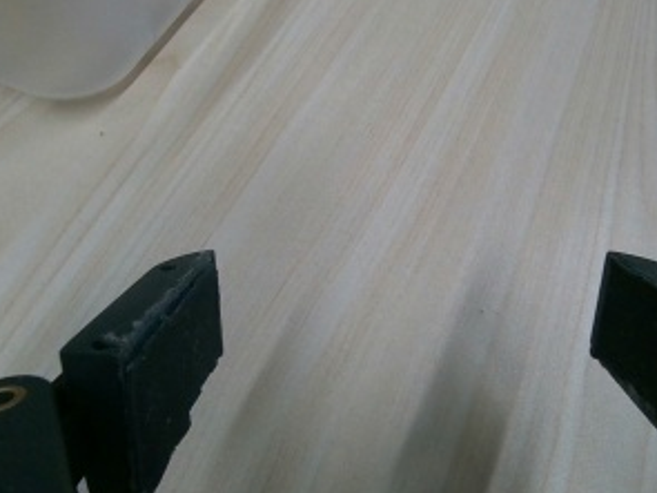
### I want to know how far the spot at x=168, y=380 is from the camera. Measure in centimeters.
7.3

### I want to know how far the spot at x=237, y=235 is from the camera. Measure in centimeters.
14.3

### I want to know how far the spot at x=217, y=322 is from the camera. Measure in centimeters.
9.3

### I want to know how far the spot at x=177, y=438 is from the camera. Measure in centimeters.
7.7

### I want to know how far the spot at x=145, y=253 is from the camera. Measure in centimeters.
14.0

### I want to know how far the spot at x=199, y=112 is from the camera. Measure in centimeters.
16.2

